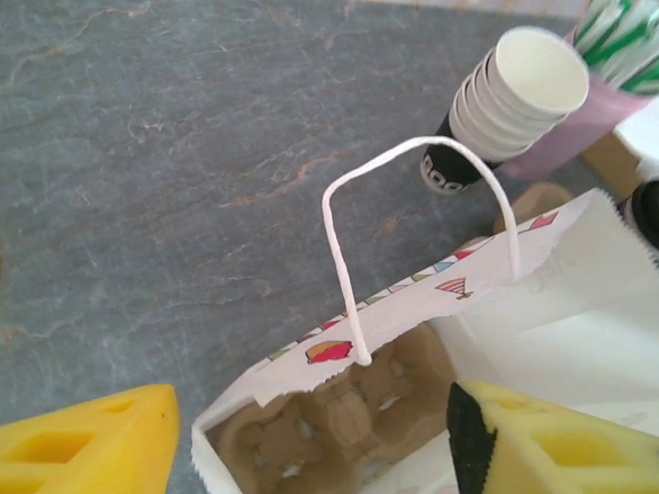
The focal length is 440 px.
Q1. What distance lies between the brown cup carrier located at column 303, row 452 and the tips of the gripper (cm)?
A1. 32.5 centimeters

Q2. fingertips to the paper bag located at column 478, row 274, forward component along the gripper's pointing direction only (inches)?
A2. 4.4 inches

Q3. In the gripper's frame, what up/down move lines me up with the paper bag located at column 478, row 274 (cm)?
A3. 3.2 centimeters down

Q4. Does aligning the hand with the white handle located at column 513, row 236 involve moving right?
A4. Yep

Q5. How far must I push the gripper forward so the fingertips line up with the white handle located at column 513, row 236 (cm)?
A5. 10.9 centimeters

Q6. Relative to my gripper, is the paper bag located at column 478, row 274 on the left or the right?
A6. Right

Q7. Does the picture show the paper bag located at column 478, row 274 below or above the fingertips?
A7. Above

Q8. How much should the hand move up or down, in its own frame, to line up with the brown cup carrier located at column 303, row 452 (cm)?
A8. 26.0 centimeters down

